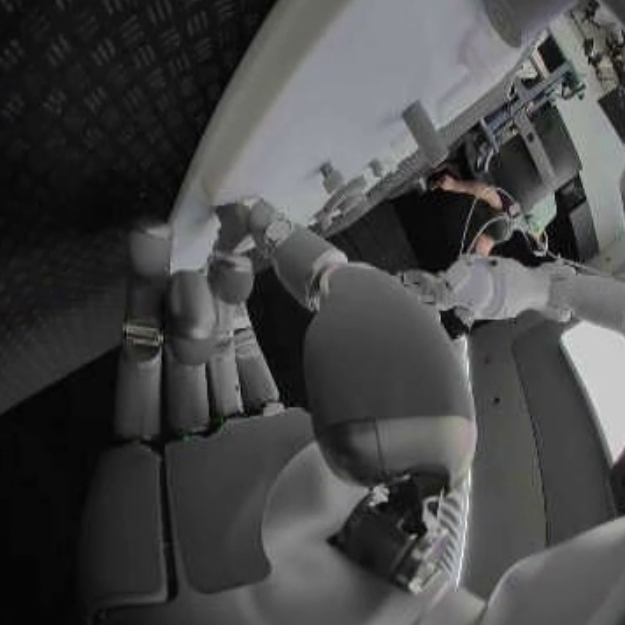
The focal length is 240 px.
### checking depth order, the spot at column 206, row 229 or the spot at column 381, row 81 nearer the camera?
That would be the spot at column 381, row 81.

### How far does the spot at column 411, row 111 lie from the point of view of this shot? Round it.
It's roughly 12 centimetres from the lens.

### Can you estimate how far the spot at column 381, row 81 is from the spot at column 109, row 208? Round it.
Somewhere around 12 centimetres.

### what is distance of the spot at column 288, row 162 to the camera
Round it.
Its depth is about 10 centimetres.

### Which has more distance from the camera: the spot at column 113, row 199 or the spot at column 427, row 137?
Probably the spot at column 427, row 137.

